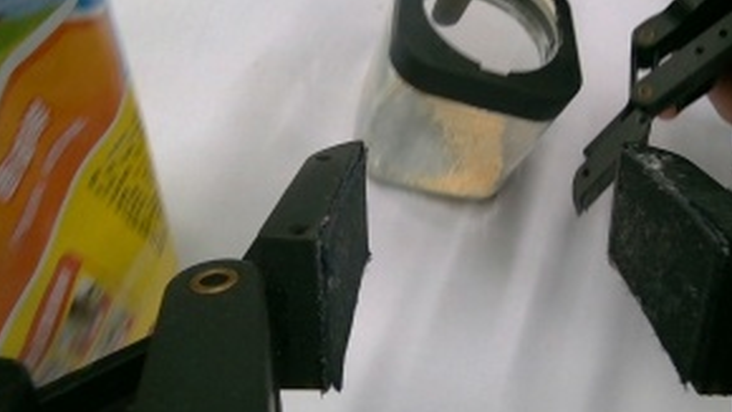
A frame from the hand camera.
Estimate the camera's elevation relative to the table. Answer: 21.3 centimeters.
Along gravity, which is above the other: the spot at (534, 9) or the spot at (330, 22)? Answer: The spot at (534, 9).
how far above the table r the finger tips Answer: 12.6 centimeters.
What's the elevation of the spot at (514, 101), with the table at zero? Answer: 7.6 centimeters.
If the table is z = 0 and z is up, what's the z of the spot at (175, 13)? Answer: 0.0 centimeters.
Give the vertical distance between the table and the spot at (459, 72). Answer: 8.2 centimeters.
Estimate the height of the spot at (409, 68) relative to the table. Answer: 7.6 centimeters.
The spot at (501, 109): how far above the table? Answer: 7.0 centimeters.
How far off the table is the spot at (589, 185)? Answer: 6.6 centimeters.
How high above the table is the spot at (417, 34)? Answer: 8.1 centimeters.
